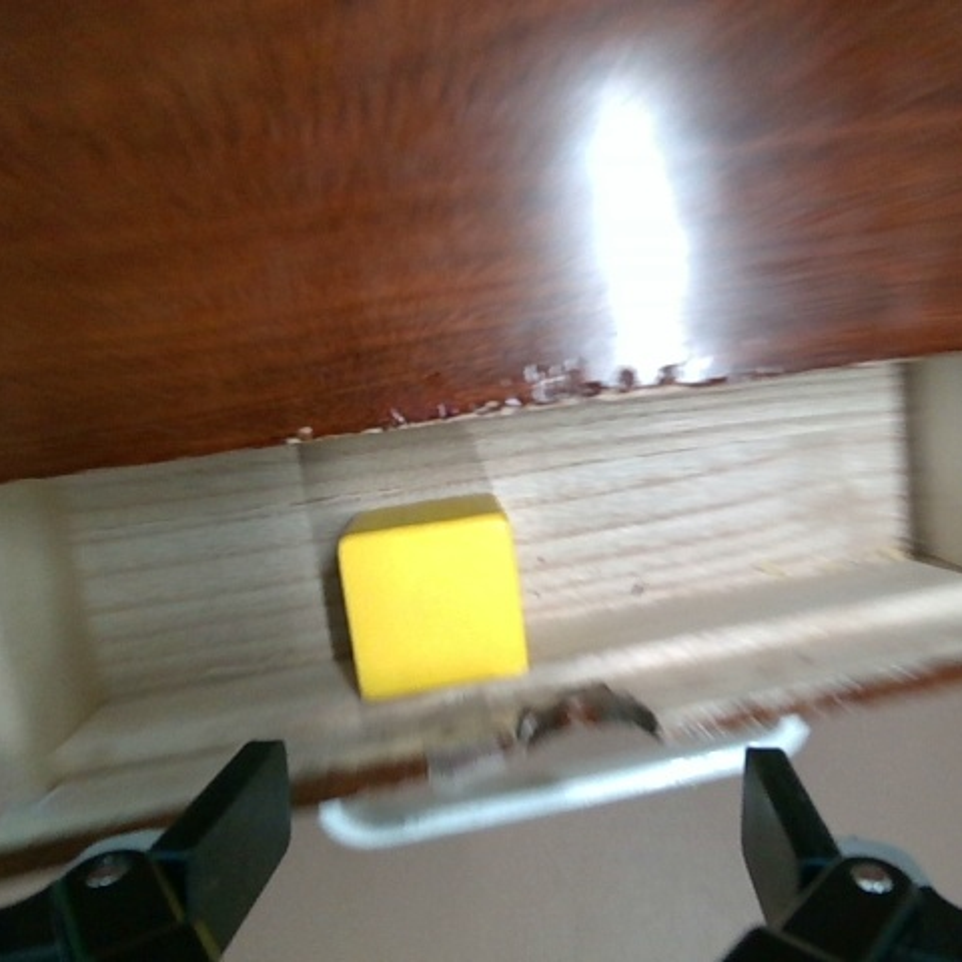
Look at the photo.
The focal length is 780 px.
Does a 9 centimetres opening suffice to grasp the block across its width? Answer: yes
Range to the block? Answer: approximately 23.4 centimetres
